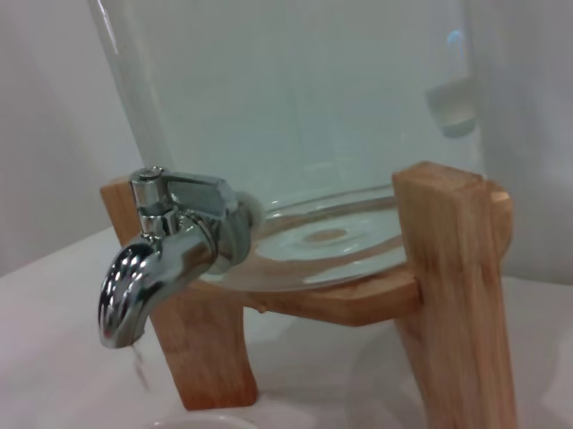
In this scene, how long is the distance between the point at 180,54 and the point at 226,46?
0.018 metres

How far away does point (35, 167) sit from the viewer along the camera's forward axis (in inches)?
30.09

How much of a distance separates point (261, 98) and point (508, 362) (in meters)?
0.137

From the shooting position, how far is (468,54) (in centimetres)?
34.7

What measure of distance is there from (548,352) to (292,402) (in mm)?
148

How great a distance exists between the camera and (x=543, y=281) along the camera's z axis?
1.239 feet

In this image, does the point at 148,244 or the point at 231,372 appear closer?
the point at 148,244

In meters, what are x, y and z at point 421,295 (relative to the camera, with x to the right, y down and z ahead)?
(0.048, 0.030, 0.203)

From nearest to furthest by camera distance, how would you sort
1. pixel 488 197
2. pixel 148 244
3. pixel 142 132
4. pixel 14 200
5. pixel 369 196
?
pixel 488 197 → pixel 148 244 → pixel 142 132 → pixel 369 196 → pixel 14 200

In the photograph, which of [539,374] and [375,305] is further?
[539,374]

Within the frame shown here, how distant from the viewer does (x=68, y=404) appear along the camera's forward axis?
359mm

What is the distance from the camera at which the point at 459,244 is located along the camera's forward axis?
17.1cm

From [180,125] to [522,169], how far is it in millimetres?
241

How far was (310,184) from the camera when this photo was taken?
10.26 inches

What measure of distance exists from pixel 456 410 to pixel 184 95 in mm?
162

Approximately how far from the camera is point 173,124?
21.9 centimetres

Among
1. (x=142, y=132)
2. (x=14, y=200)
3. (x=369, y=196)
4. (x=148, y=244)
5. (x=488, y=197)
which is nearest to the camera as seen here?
(x=488, y=197)

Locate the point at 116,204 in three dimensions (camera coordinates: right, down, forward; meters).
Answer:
(-0.089, -0.006, 0.277)

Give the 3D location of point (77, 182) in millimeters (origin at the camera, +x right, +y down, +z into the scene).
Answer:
(-289, -45, 734)

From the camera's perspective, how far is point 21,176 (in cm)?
79.1

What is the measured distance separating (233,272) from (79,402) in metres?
0.199

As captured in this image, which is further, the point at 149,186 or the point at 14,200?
the point at 14,200

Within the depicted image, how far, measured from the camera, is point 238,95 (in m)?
0.219
